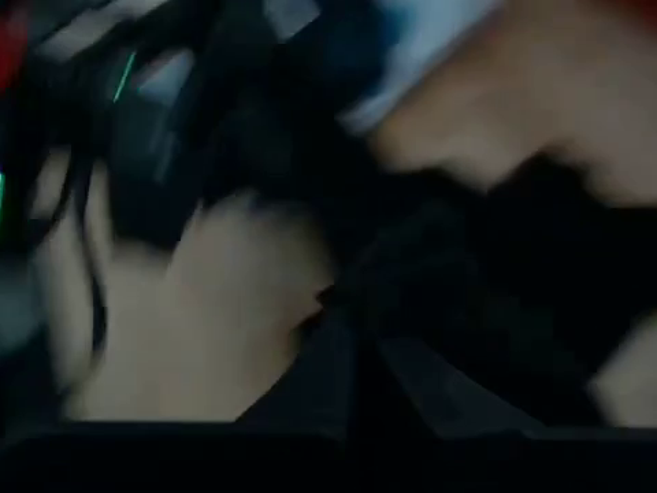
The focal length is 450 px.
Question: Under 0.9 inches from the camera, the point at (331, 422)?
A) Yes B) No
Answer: B

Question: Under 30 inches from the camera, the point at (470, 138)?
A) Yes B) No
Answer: A

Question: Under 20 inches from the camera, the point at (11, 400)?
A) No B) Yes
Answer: B

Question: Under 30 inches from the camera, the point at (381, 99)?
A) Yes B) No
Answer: A

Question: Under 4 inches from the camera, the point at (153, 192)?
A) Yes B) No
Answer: B

